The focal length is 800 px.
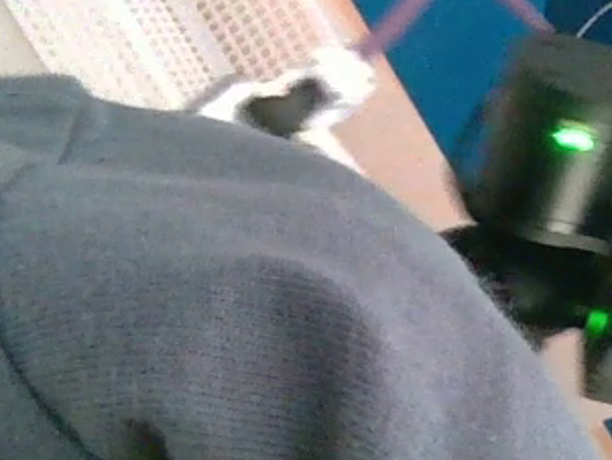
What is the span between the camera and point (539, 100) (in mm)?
260

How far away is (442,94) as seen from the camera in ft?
2.334

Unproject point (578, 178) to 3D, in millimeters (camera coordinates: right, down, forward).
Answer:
(93, -18, 266)

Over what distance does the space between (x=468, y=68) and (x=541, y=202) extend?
445 millimetres

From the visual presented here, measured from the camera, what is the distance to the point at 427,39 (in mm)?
703

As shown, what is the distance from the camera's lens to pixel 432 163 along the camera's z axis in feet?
2.411

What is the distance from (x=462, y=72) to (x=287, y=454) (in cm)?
66.6

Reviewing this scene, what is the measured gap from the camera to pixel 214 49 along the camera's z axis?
2.384 ft

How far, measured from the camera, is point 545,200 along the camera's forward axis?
272 millimetres

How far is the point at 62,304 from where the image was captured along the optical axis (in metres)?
0.076

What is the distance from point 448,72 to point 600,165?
0.456 metres

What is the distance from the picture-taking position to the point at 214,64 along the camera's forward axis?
2.379 ft

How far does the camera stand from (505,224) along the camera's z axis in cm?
28.5

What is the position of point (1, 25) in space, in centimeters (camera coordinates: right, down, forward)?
(-19.5, -13.1, 56.4)

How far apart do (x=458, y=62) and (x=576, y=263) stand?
425 mm

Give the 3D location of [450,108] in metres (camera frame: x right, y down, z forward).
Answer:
(0.129, -0.107, 0.713)
